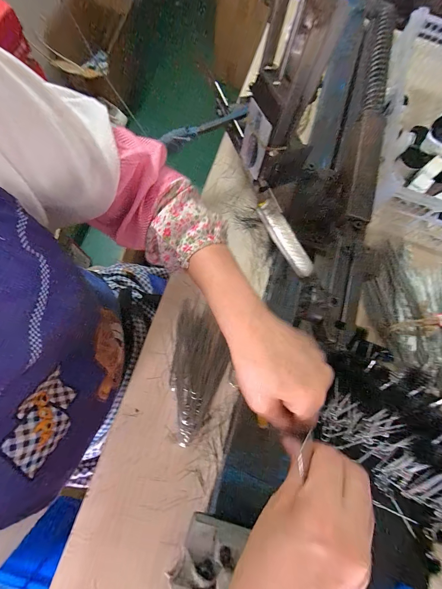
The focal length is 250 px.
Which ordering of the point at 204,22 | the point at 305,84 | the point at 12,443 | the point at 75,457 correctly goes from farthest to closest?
the point at 204,22, the point at 305,84, the point at 75,457, the point at 12,443

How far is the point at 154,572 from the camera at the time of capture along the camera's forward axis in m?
0.315

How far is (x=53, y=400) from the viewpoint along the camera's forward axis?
0.713ft

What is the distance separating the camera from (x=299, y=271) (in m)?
0.248

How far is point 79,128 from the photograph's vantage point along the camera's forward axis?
0.645 feet

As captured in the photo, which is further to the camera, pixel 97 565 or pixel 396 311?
pixel 396 311

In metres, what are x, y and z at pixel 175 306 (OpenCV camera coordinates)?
(-0.074, 0.020, 0.404)

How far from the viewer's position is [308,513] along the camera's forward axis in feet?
0.513

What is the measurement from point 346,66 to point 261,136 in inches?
19.77

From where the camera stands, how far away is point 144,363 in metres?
0.380

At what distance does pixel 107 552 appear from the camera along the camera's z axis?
32.3 cm

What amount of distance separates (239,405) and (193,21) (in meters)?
0.576

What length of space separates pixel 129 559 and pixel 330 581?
31.1 cm

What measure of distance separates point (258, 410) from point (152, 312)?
286 mm

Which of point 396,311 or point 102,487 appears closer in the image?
point 102,487

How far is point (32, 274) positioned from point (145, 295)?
11.12 inches

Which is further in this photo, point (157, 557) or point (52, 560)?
point (52, 560)

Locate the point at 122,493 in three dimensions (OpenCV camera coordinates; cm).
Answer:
(-13.5, 27.1, 34.1)

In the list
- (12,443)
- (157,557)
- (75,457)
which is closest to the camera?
(12,443)

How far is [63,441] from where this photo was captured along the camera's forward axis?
219 millimetres

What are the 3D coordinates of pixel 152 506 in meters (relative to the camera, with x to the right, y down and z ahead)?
(-0.093, 0.285, 0.337)

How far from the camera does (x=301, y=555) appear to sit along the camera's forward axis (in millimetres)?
145

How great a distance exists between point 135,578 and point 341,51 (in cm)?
101.3
